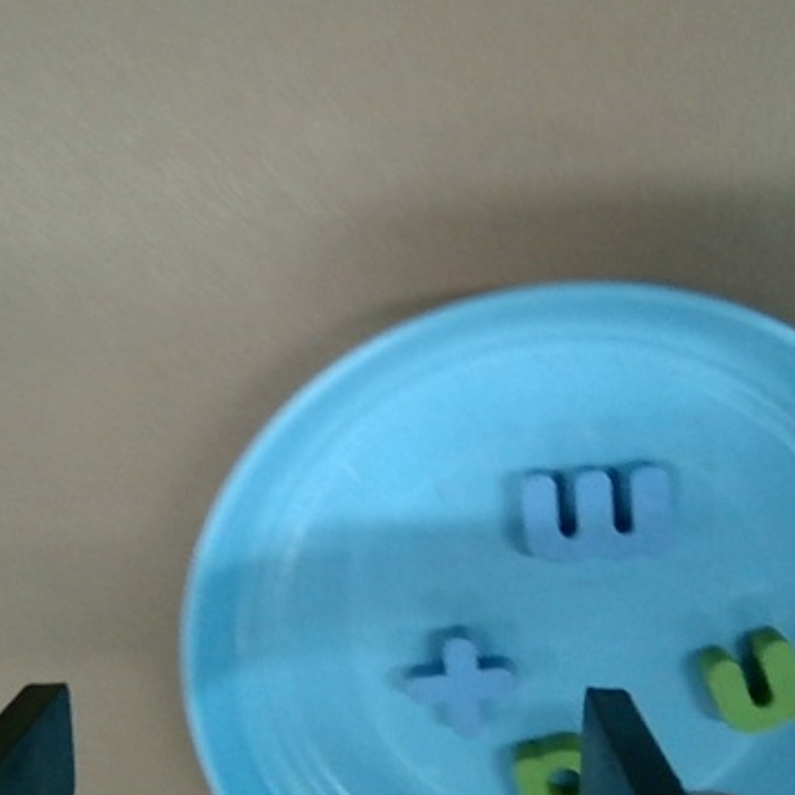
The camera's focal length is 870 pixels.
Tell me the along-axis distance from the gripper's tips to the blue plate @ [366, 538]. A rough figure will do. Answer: Roughly 0.07 m ahead of the tips.
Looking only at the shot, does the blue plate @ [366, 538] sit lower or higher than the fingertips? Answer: The blue plate @ [366, 538] is higher in the shot.
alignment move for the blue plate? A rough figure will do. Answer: Jog 0.01 m to the right and 0.02 m up.
